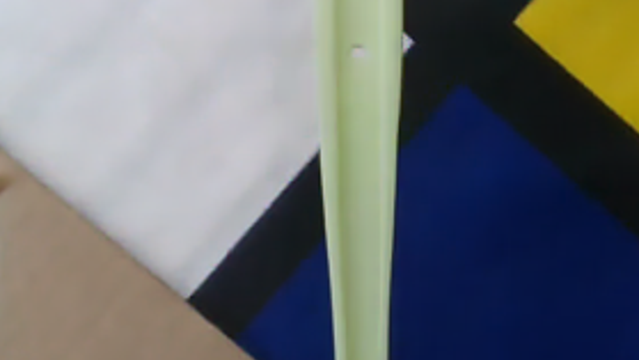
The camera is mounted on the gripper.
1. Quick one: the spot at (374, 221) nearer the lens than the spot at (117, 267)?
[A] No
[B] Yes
B
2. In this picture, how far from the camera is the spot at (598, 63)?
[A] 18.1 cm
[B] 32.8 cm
B
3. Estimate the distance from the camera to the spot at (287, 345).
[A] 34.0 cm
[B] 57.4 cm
A
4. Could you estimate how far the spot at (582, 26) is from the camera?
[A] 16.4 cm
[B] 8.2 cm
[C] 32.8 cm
C
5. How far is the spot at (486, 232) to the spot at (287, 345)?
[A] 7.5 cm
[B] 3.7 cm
A
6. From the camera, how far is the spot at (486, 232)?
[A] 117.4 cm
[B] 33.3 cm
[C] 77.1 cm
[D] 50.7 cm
B
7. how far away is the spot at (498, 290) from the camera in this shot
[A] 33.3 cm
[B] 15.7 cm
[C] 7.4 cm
A
